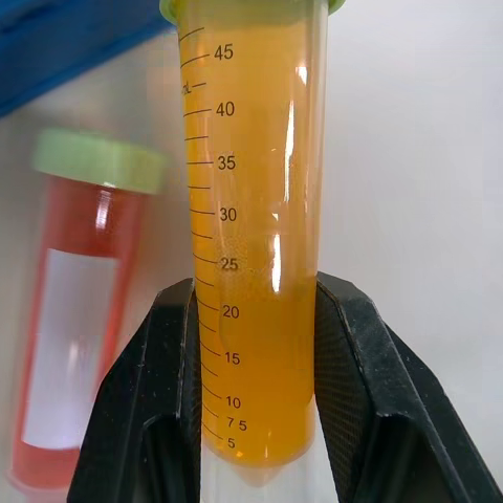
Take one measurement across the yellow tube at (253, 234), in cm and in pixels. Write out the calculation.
True size: about 2.6 cm
Endpoints: (192, 234), (318, 234)
Apparent size = 318 - 192 = 126 px
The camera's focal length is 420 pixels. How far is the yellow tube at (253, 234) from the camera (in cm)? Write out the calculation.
Distance = focal length * true size / apparent size = 420 * 2.6 / 126 = 8.7 cm
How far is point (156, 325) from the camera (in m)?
0.08
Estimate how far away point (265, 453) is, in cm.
9.0
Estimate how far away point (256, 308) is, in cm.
8.2
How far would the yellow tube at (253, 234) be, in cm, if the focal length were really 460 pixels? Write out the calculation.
Distance = focal length * true size / apparent size = 460 * 2.6 / 126 = 9.5 cm
